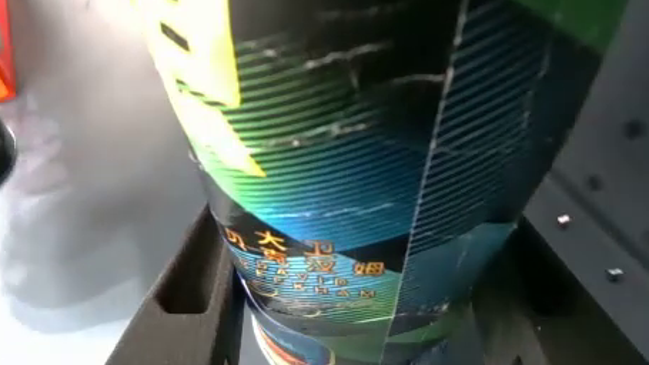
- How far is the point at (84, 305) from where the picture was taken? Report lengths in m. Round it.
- The depth is 0.20 m.
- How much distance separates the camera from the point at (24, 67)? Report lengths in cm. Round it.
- Maybe 31 cm.
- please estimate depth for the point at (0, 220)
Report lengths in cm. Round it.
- 23 cm.
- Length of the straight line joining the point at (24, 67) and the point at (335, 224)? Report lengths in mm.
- It comes to 328 mm.
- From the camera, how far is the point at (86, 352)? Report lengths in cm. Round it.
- Approximately 19 cm.
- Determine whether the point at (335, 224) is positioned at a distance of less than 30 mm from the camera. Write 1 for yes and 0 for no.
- 0
